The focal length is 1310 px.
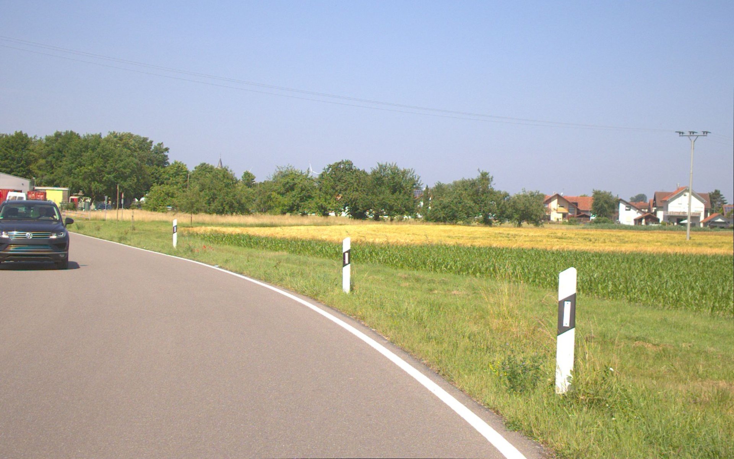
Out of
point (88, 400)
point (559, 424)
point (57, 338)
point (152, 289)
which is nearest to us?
point (559, 424)

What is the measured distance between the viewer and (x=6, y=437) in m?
8.73

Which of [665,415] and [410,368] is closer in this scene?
[665,415]

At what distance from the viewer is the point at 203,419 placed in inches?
371

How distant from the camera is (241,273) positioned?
1205 inches

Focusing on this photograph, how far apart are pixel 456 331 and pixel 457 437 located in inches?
329

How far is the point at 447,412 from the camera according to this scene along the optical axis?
31.8 feet

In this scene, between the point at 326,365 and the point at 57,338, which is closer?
the point at 326,365

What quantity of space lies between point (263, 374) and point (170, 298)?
10.6m

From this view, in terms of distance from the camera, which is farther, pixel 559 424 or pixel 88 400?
pixel 88 400

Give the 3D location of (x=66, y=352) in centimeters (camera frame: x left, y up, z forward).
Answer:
(322, -137, 1414)

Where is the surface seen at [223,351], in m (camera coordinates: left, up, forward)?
(1.52, -1.36, 14.12)

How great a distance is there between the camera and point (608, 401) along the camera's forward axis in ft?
30.5

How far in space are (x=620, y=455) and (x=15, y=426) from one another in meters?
4.27

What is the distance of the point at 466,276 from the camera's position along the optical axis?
42540 mm

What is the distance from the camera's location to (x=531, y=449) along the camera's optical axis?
8.22m

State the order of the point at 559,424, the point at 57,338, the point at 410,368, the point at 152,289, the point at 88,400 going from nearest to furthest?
the point at 559,424, the point at 88,400, the point at 410,368, the point at 57,338, the point at 152,289

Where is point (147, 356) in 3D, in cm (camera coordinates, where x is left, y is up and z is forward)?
(225, -135, 1358)

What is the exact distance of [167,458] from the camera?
313 inches

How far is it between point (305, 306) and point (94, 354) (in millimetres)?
6783

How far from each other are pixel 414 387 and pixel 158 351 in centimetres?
399

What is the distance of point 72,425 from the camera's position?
362 inches

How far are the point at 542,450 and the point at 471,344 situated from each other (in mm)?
6208
